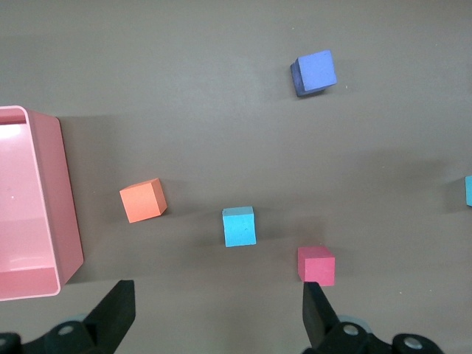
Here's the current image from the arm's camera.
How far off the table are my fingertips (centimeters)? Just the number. 41.6
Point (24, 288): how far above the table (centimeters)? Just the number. 7.7
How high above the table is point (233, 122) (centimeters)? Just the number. 0.0
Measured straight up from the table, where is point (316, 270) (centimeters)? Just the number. 5.9
